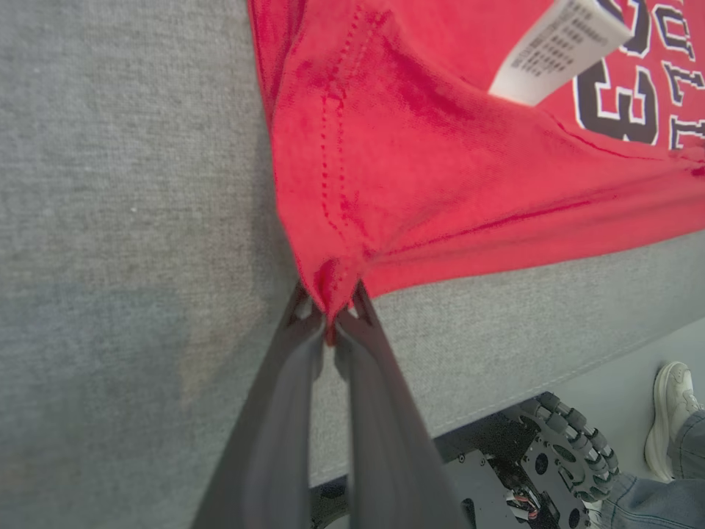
Point <586, 165> — depth, in inches?
Point <586, 165> lies at roughly 6.4 inches from the camera.
How far from the camera would you say point <55, 266> is, in inches?
Point <55, 266> has a depth from the camera of 2.9 inches.
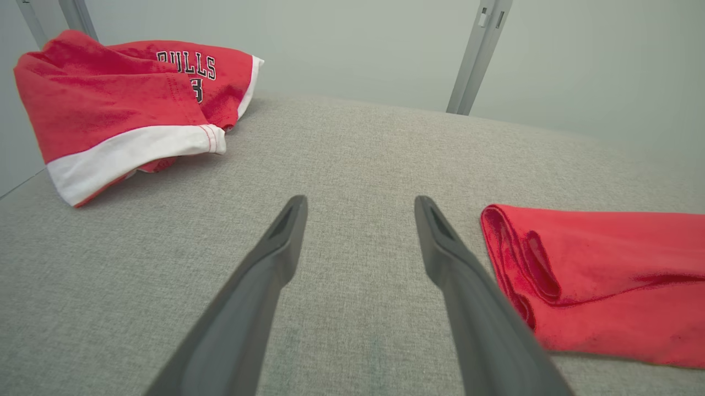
Point <249, 290> — depth, in inches?
Point <249, 290> lies at roughly 2.6 inches from the camera.
How far from the camera would you say point <78, 131> is, in inches?
Point <78, 131> has a depth from the camera of 7.9 inches.
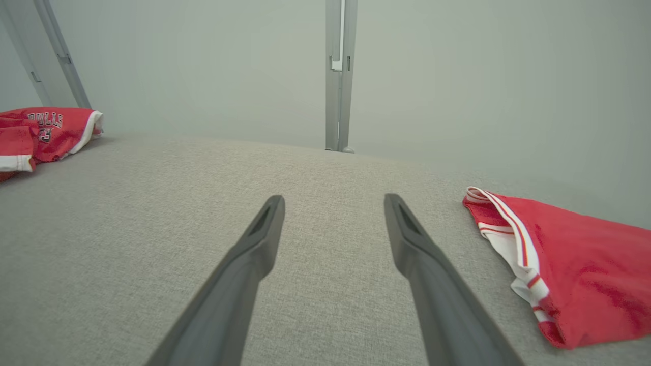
Point <158, 264> — depth, in inches?
Point <158, 264> lies at roughly 9.3 inches from the camera.
How far from the camera would you say point <290, 35> is, in inches?
Point <290, 35> has a depth from the camera of 26.6 inches.
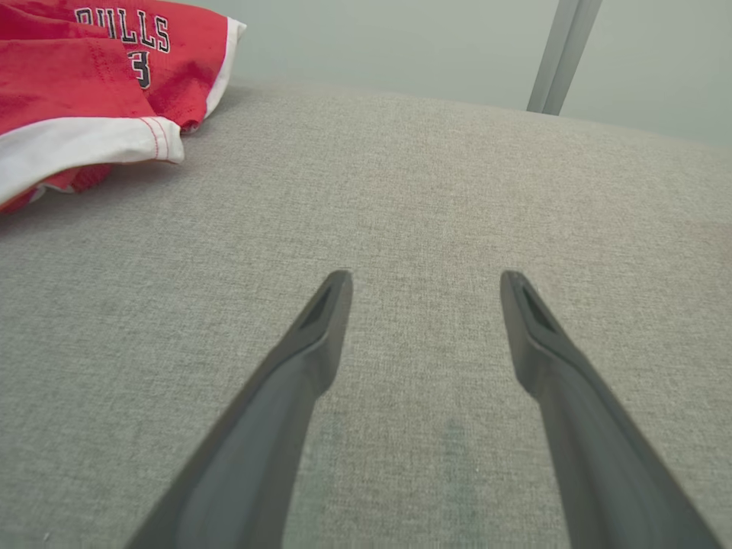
Point <194, 335> — depth, in inches?
Point <194, 335> lies at roughly 6.8 inches from the camera.
How far from the camera would you say point <609, 177> is, in inches?
Point <609, 177> has a depth from the camera of 10.5 inches.
